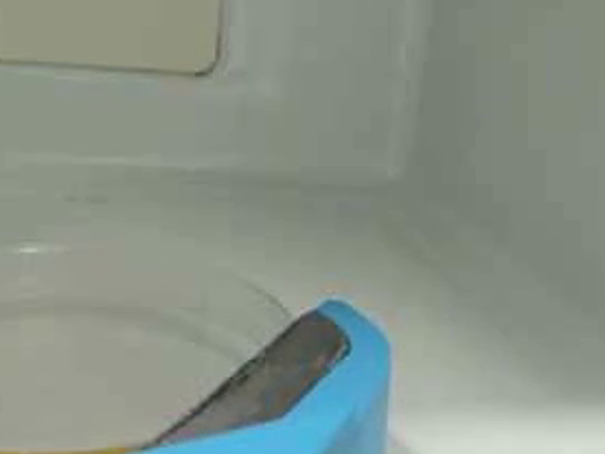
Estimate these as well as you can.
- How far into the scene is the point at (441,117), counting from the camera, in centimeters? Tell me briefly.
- From the lens, the point at (441,117) is about 36.9 centimeters away.
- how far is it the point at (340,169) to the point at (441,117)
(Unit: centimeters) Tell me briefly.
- The distance of the point at (340,169) from the point at (441,117) is about 4.7 centimeters.
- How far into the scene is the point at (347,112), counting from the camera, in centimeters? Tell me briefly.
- The distance from the camera to the point at (347,112) is 38.9 centimeters.
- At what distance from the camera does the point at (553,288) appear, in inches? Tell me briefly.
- The point at (553,288) lies at roughly 11.2 inches from the camera.
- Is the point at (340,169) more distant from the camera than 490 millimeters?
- No.
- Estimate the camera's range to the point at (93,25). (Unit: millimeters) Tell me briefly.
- Measured from the camera, the point at (93,25) is 366 millimeters away.
